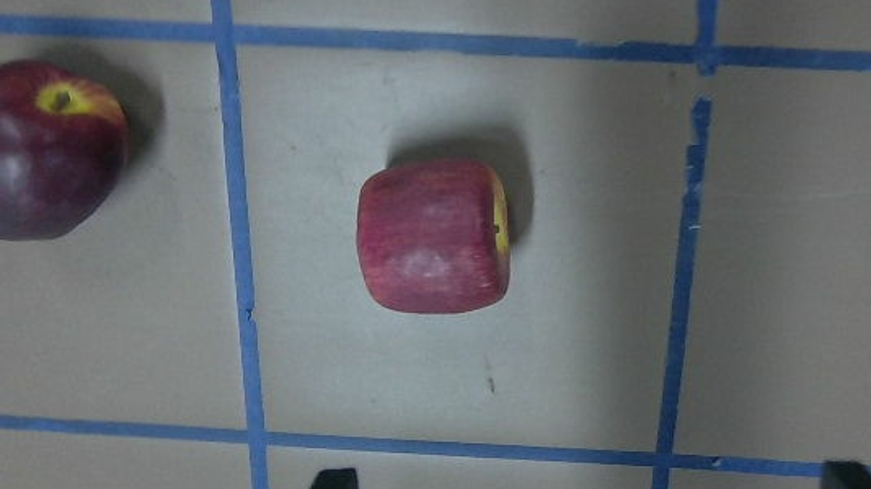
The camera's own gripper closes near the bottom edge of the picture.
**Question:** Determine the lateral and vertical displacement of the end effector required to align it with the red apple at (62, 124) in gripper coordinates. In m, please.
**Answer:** 0.225 m left and 0.075 m up.

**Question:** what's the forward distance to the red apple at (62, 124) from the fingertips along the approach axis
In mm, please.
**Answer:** Approx. 192 mm.

